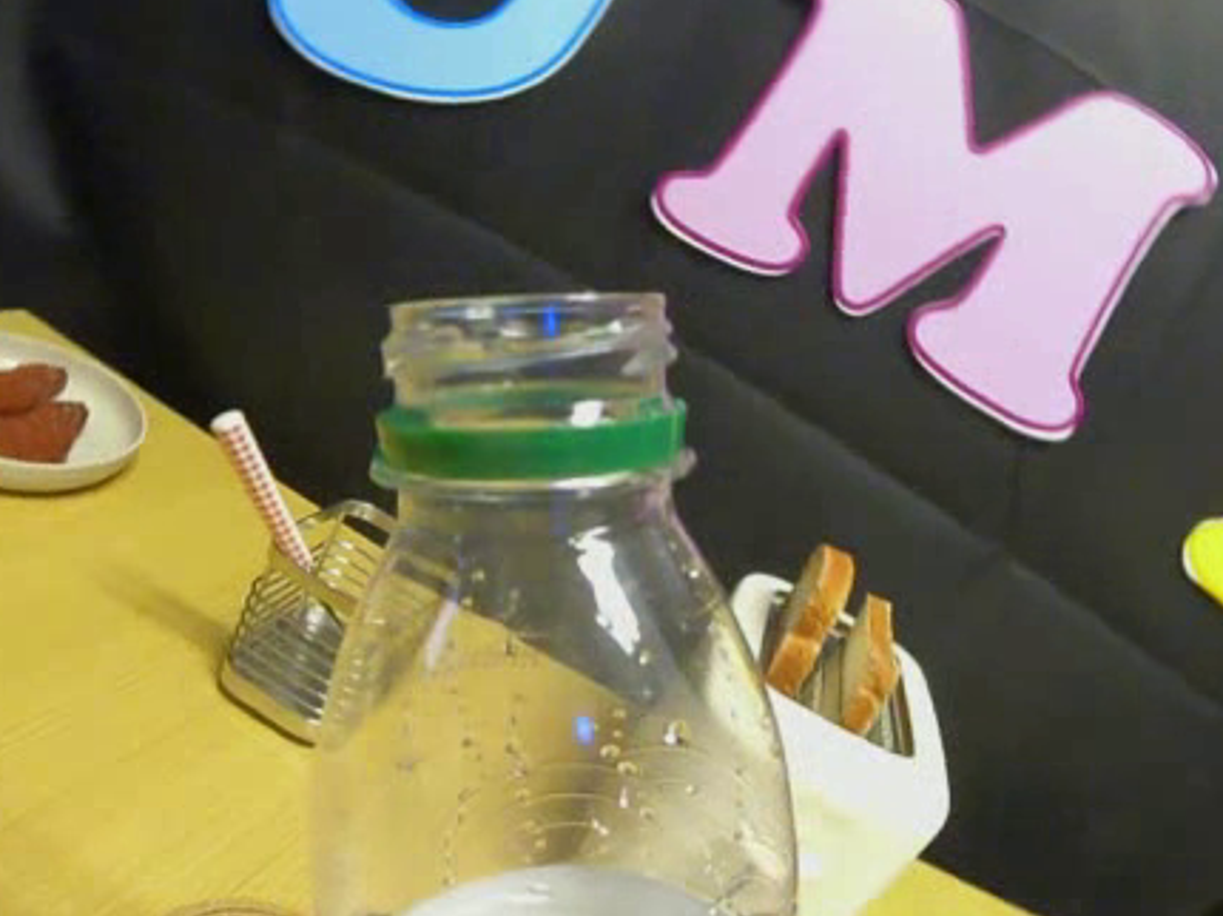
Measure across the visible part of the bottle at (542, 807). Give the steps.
Real size ≈ 5.4 cm
Edges: (310, 817), (788, 798)
Size in the image = √((788 − 310)² + (817 − 798)²) = 478 px
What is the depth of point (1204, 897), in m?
0.675
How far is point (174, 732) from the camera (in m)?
0.408
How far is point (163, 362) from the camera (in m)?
0.741
